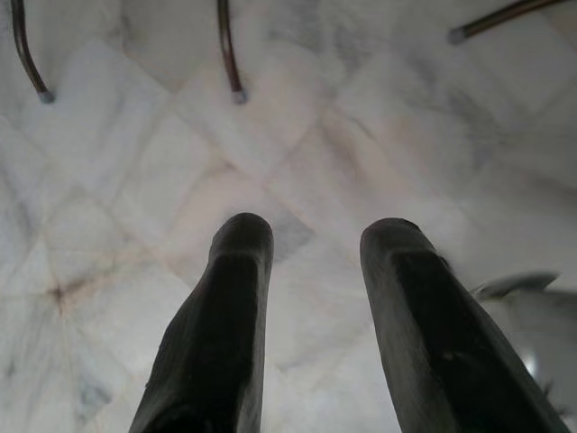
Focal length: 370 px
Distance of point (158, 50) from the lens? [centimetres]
about 71.5 cm
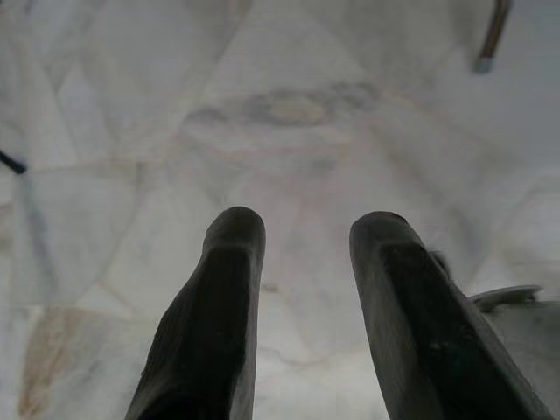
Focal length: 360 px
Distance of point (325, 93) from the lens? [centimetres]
about 60.9 cm
